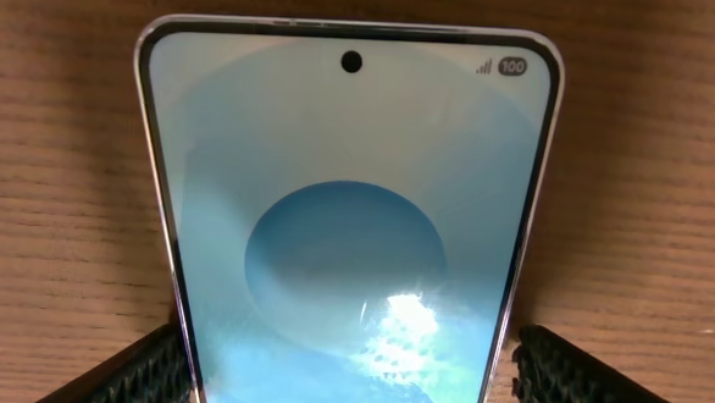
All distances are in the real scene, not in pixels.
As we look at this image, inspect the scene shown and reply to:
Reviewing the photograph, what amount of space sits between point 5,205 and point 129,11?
0.161ft

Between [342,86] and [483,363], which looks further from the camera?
[483,363]

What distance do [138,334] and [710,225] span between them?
5.30 inches

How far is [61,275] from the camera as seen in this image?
0.289 feet

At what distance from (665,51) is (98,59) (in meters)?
0.10

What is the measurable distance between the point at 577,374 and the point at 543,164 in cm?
3.9

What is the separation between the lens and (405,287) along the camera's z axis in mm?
83

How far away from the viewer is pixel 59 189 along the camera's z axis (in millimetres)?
80

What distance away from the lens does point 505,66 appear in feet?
0.22

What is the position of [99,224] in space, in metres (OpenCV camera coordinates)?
(-0.054, 0.005, 0.083)

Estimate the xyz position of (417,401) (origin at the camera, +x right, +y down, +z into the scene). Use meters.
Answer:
(0.015, 0.048, 0.095)

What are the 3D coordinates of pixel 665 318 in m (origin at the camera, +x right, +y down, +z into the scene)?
(0.077, 0.029, 0.097)

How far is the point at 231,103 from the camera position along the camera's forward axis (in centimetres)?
6.9

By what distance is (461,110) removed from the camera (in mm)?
70

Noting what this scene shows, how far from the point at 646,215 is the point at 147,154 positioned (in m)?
0.10

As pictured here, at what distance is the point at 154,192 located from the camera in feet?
0.26

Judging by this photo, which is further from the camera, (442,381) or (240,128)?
(442,381)

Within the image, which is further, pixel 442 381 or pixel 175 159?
pixel 442 381

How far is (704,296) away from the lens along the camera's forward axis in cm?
9.4

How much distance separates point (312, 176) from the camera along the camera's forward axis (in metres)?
0.07
